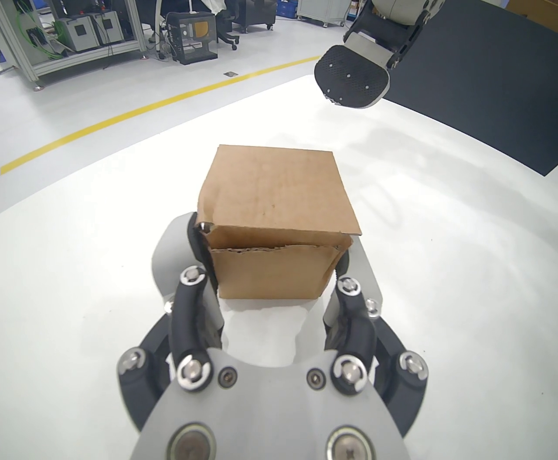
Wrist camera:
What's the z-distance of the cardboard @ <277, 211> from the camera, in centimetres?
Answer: 10.3
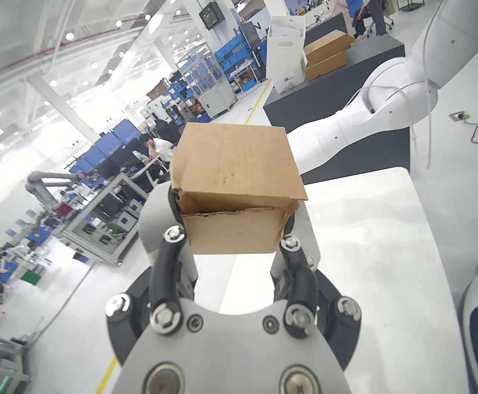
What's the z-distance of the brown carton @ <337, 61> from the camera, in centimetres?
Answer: 89.0
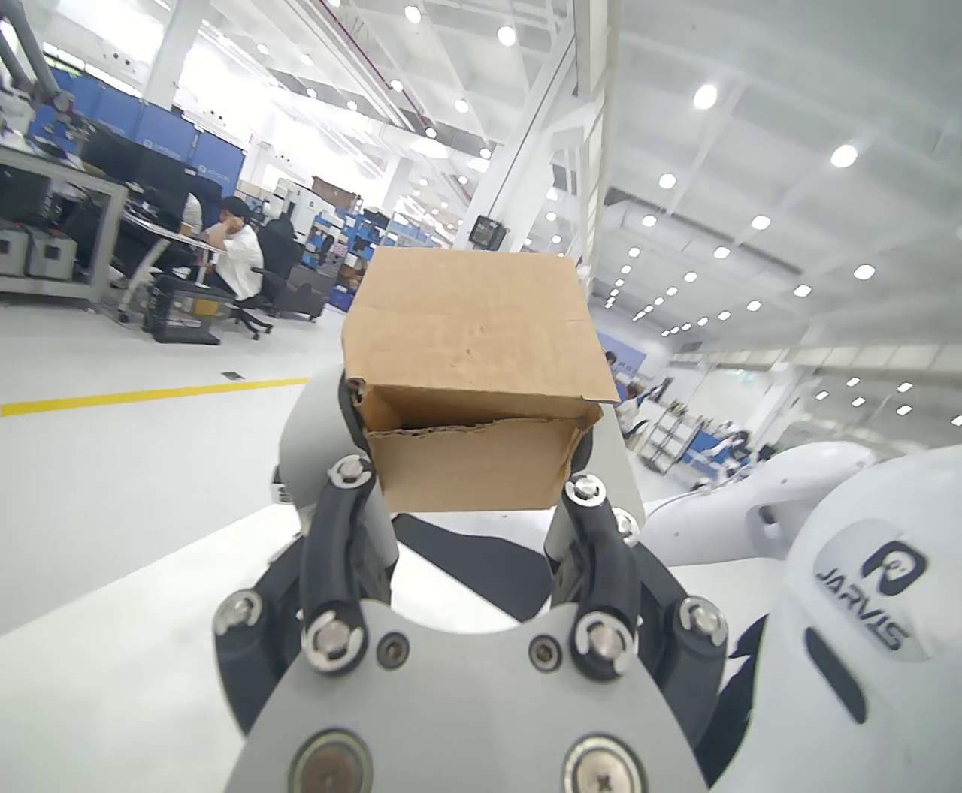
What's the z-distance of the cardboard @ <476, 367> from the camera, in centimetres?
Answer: 10.4
